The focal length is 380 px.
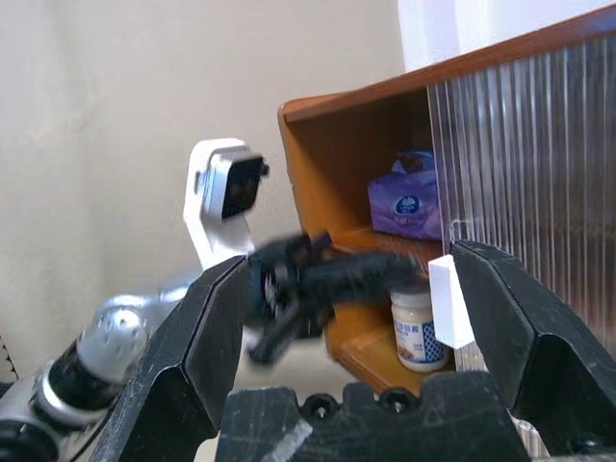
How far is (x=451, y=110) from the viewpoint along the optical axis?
0.781 feet

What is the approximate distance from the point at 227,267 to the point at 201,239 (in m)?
0.120

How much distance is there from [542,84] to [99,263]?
81.7cm

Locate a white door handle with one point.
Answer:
[449,300]

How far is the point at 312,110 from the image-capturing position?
376 mm

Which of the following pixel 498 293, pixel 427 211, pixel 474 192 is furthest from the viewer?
pixel 427 211

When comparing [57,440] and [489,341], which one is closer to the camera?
[489,341]

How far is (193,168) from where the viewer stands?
0.211 meters

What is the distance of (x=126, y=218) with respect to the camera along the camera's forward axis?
78.2cm

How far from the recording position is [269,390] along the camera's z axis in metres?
0.064

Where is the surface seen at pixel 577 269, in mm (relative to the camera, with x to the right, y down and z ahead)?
(144, 20, 195)

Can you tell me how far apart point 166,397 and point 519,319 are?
0.223 feet

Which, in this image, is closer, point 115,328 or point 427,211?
point 115,328

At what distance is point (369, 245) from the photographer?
1.300ft

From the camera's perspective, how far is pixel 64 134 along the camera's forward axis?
28.45 inches

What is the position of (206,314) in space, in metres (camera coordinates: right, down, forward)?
(-0.021, 0.018, 0.080)

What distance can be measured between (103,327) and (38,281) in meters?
0.613

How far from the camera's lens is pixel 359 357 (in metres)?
0.455
